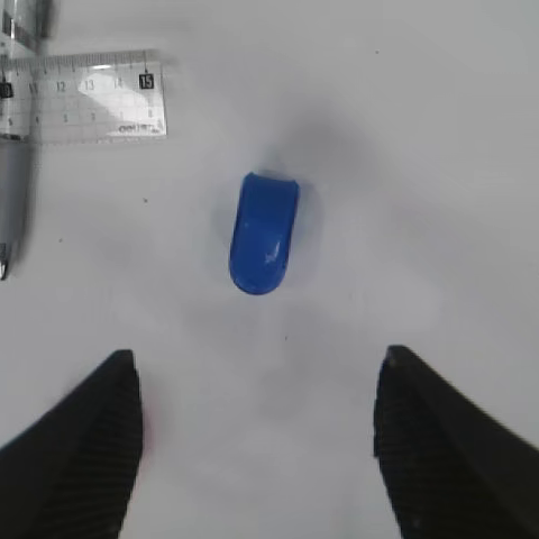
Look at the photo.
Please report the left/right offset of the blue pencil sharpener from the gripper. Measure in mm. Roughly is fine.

Right: 4 mm

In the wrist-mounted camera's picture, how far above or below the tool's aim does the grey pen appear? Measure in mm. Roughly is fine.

Up: 16 mm

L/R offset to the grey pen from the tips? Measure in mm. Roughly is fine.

Left: 86 mm

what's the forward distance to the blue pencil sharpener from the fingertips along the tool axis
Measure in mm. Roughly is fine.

63 mm

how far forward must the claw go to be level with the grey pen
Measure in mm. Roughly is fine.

98 mm

